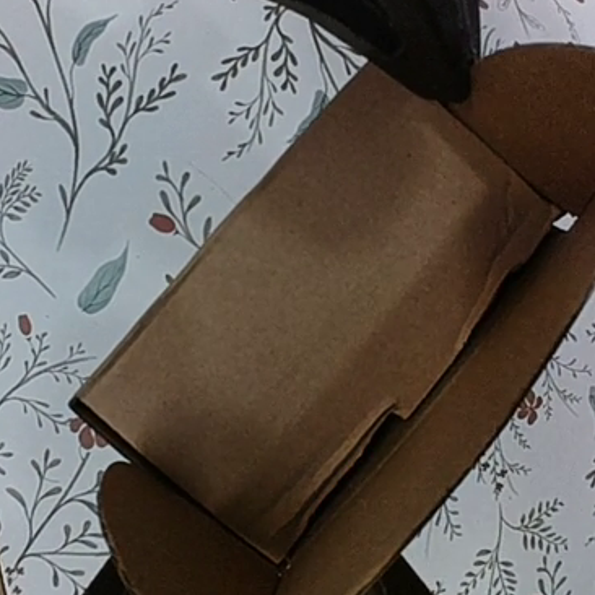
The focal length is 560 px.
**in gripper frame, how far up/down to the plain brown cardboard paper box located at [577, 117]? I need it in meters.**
up 0.074

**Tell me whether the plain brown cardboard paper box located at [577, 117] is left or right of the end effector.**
right

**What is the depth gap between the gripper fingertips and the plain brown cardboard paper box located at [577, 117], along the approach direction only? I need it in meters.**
0.029

